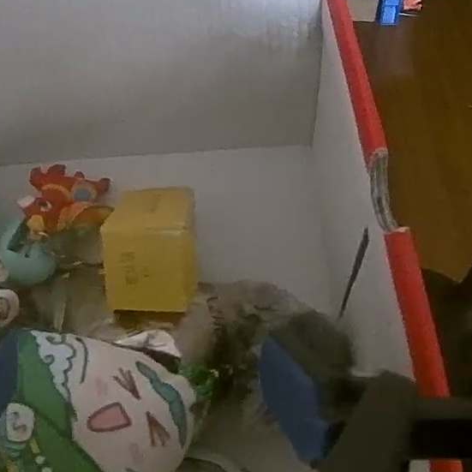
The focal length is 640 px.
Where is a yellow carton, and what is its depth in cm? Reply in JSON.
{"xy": [148, 233], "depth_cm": 21.8}
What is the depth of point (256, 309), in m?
0.256
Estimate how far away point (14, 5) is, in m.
0.257
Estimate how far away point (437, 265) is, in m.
1.080
